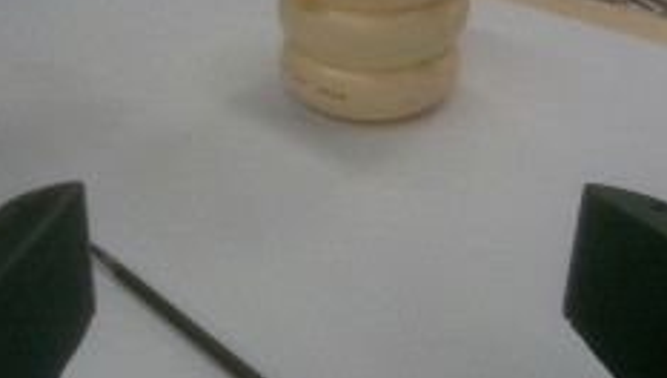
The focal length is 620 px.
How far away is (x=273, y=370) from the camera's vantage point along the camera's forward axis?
22.4 cm

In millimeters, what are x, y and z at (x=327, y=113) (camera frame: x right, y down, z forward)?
(-4, -42, 344)

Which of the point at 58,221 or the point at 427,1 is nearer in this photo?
the point at 58,221

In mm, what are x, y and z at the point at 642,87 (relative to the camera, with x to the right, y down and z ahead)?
(181, -60, 385)

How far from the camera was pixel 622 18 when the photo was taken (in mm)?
507

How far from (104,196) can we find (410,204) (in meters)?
0.147

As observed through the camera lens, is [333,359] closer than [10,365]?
No

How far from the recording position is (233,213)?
0.944 feet

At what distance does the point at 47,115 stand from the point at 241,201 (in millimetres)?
143

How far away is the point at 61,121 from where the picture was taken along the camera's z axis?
0.343m

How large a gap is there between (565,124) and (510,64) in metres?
0.069

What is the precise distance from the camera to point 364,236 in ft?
0.918

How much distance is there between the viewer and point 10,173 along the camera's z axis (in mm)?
307

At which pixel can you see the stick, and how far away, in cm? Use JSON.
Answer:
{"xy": [218, 350], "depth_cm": 22.6}

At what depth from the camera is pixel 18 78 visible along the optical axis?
38.1cm

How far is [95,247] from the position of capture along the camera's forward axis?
0.865 feet

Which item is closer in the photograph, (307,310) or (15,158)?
(307,310)

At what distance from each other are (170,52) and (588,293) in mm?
363
